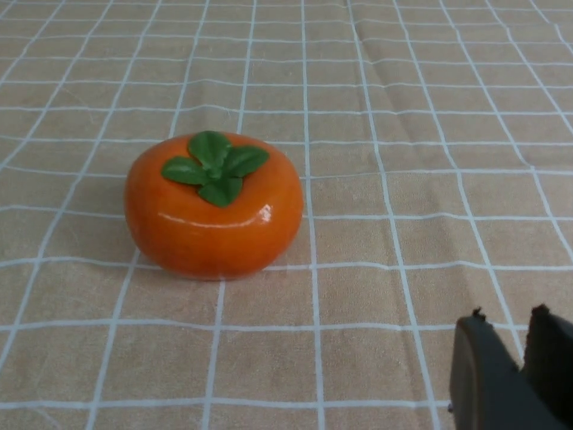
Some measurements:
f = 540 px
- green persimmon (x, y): not found
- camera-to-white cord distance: not in this picture
